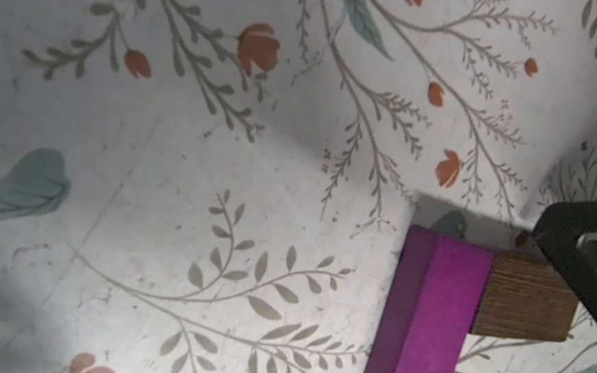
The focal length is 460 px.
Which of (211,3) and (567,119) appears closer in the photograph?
(211,3)

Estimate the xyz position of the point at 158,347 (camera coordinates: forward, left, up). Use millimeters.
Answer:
(123, 38, -41)

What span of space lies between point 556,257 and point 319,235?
0.290 feet

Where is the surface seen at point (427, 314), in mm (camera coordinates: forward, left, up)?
(148, -42, -39)

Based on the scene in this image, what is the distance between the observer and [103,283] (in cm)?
11.4

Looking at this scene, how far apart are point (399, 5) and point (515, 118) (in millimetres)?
64

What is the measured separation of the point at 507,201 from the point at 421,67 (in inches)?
2.54

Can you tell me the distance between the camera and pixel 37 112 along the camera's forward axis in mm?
102

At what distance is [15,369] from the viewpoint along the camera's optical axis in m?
0.107

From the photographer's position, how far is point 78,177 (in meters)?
0.108

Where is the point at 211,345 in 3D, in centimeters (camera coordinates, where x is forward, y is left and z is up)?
(13.0, 2.5, -4.3)

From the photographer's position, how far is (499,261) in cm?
15.9

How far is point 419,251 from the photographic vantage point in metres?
0.151

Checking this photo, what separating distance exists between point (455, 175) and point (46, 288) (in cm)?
13.0

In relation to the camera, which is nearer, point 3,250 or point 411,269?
point 3,250

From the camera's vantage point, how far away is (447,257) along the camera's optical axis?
0.148 m

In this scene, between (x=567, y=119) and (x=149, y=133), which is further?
(x=567, y=119)

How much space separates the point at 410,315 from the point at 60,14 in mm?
122

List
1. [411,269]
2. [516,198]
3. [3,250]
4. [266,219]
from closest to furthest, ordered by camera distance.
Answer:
[3,250] → [266,219] → [411,269] → [516,198]

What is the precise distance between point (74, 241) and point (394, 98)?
0.320 feet

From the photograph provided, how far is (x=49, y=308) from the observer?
109 mm

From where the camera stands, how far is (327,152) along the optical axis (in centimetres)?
13.8

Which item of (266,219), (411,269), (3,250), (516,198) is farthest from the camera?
(516,198)
